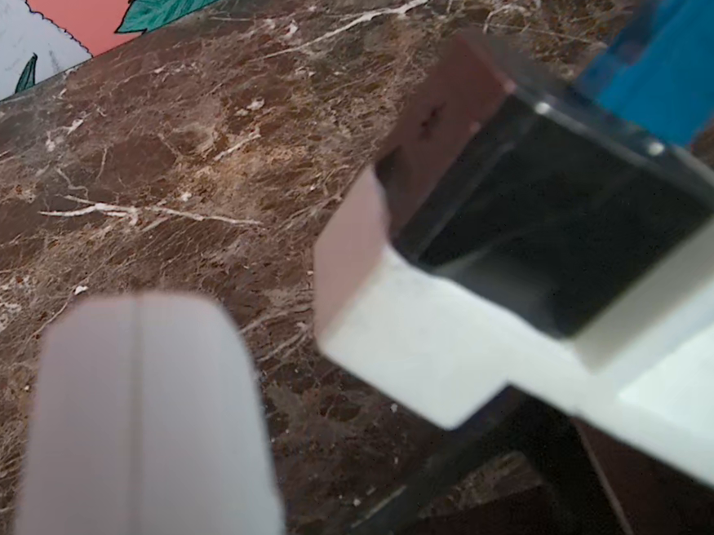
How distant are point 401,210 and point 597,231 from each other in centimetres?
2.3

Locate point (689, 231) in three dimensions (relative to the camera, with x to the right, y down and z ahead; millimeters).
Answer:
(40, -5, 87)

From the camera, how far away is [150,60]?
0.49 metres

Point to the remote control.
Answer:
[140,499]

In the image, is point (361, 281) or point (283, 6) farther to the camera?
point (283, 6)

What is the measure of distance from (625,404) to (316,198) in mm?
316

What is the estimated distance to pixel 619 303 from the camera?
0.284 feet

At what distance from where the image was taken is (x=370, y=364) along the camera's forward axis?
83 mm

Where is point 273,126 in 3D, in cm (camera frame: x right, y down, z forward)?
(-6.6, -10.5, 43.5)

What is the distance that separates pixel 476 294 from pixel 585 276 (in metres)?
0.01

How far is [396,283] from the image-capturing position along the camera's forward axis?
0.251 ft

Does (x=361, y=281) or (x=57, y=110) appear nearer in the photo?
(x=361, y=281)

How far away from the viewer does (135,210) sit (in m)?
0.38

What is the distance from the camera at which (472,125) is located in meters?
0.07

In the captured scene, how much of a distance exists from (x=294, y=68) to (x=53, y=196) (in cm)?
23.1

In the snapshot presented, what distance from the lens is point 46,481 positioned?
0.210 ft

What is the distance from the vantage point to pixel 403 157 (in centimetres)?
8.1

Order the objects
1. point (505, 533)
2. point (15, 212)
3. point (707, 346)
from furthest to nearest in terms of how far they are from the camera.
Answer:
point (15, 212) → point (505, 533) → point (707, 346)
